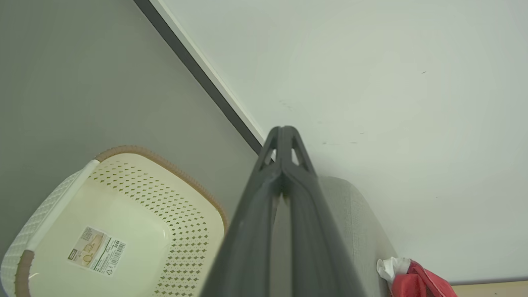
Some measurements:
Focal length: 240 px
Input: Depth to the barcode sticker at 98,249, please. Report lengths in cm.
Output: The camera is 41.3 cm from the barcode sticker at 98,249.
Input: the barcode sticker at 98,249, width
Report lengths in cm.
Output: It measures about 8.1 cm.
